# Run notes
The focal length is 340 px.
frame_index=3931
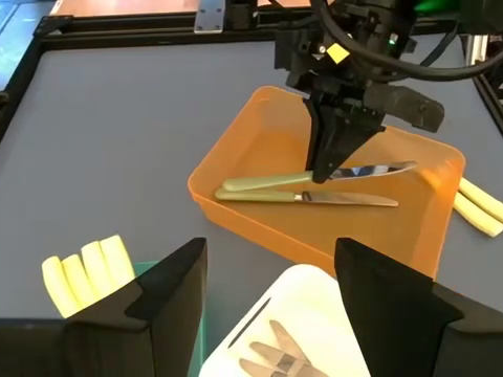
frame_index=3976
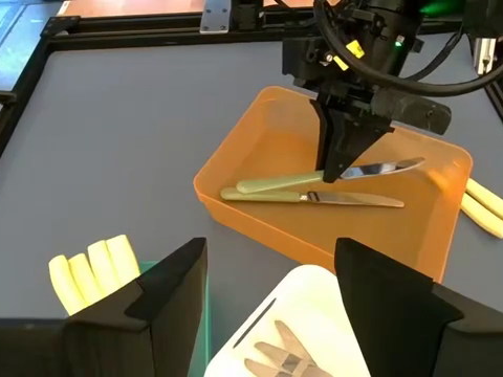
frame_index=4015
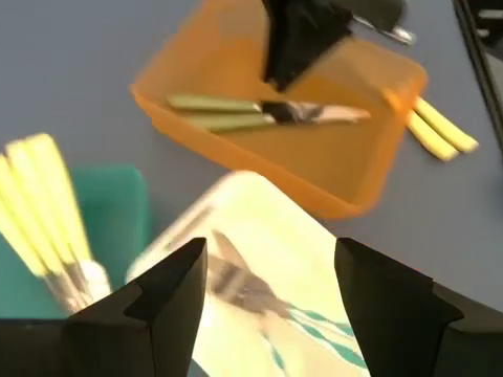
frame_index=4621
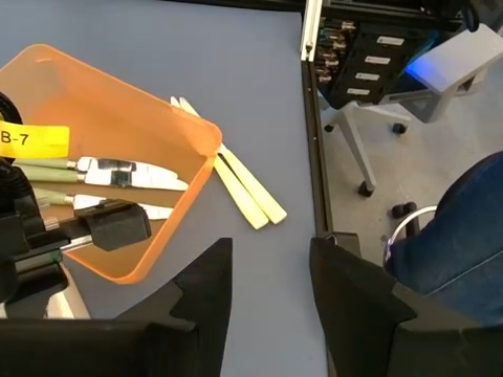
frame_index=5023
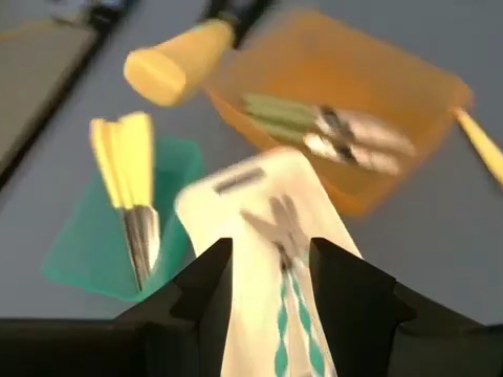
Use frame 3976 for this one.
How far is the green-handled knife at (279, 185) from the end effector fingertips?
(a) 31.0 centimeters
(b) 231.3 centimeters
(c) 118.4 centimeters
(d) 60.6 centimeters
a
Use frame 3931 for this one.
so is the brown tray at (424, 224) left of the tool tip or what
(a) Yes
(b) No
b
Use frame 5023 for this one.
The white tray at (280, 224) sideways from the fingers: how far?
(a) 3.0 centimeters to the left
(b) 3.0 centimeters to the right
b
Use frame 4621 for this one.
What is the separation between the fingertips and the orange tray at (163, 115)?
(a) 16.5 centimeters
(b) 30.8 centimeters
b
